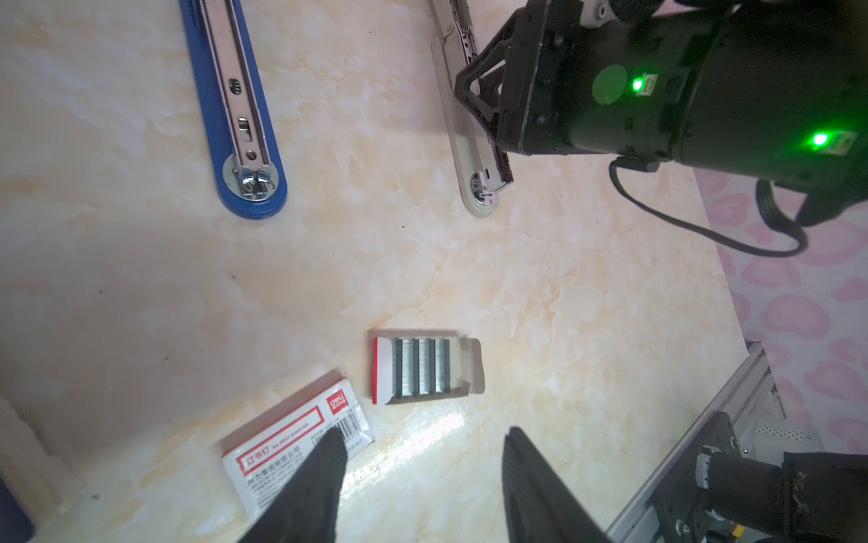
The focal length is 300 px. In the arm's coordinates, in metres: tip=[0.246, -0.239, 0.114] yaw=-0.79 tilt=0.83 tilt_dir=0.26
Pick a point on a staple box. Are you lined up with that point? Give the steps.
Staple box: pixel (281, 451)
Spot straight below the gripper: (338, 400)
Error right in the picture ≈ -0.027 m
Error up in the picture ≈ -0.022 m
Picture right, in the arm's axes = (cos(yaw), sin(yaw)) = (cos(-0.79), sin(-0.79)) = (0.704, -0.710)
Picture up, in the arm's axes = (-sin(yaw), cos(yaw)) = (0.710, 0.704)
Move = error right × picture right + error up × picture up = -0.027 × (0.704, -0.710) + (-0.022) × (0.710, 0.704) = (-0.035, 0.004) m
Target = tip + move = (0.246, -0.239) + (-0.035, 0.004) = (0.211, -0.235) m
Distance to move = √((-0.035)² + 0.004²) = 0.035 m
Lined up (within 0.02 m)? 0.035 ≥ 0.02, so no
